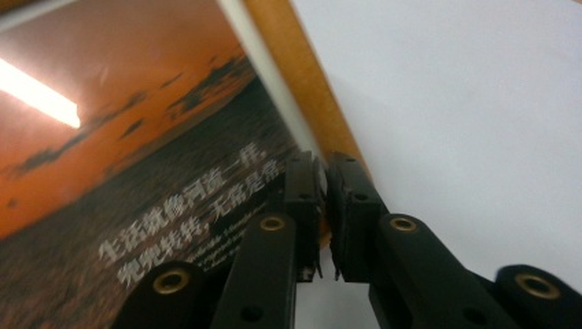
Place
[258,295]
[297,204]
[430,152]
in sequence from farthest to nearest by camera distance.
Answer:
[430,152]
[297,204]
[258,295]

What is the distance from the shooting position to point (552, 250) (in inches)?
5.22

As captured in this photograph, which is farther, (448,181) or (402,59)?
(402,59)

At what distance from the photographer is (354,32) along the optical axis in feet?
0.62

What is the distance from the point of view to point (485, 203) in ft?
0.46

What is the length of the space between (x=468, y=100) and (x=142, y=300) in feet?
0.60

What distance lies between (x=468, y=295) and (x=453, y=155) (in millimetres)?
120

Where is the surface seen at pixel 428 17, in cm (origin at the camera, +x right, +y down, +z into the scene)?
(9.3, -9.9, 20.0)

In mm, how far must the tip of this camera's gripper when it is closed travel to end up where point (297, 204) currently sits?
38

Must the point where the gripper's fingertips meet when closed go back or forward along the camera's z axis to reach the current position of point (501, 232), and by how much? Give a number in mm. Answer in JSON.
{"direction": "forward", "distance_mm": 23}

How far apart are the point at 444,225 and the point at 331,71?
0.333 feet

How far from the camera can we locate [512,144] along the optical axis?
15.6 cm

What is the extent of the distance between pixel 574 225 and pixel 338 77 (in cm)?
13.5

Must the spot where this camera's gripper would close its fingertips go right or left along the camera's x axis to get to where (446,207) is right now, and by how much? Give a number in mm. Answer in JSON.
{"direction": "right", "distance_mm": 65}

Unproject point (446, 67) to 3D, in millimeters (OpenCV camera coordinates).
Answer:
(94, -58, 179)

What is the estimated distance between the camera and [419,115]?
6.40 inches

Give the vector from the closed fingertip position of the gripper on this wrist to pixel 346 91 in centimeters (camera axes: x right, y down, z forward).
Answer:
(2.3, -4.8, 5.6)

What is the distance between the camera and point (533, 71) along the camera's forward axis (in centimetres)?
18.1

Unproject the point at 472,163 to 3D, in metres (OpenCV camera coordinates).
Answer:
(0.092, 0.000, 0.151)

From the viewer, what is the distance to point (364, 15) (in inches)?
7.77

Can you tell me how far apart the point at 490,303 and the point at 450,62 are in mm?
172

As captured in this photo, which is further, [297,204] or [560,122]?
[560,122]

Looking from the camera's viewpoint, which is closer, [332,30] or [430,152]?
[430,152]

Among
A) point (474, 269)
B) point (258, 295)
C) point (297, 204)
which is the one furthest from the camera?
point (474, 269)

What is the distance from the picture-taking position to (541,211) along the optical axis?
14.0 cm

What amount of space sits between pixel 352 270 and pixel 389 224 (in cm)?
1.7

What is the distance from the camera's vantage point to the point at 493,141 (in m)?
0.16
